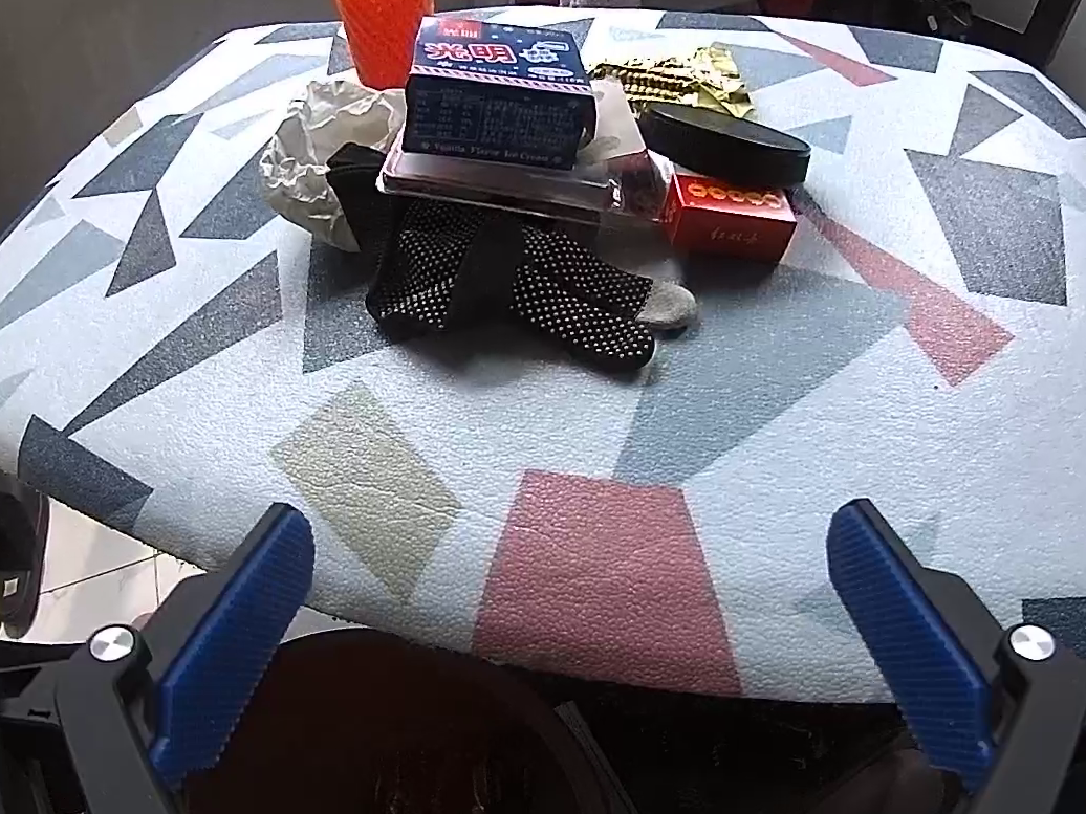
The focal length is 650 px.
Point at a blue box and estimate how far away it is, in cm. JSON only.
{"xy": [493, 101], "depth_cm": 27.0}
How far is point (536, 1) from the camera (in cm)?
103.0
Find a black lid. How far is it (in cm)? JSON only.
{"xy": [725, 146], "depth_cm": 28.6}
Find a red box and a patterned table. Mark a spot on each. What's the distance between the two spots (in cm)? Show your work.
Red box: pixel (729, 220), depth ≈ 27.9 cm
Patterned table: pixel (1046, 393), depth ≈ 22.3 cm
Gap across the image ≈ 15.5 cm
Depth gap = 27.9 - 22.3 = 5.6 cm
Distance = √(gap across the image² + depth gap²) = √(15.5² + 5.6²) = 16.5 cm
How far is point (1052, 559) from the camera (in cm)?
17.3
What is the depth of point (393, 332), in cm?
28.2
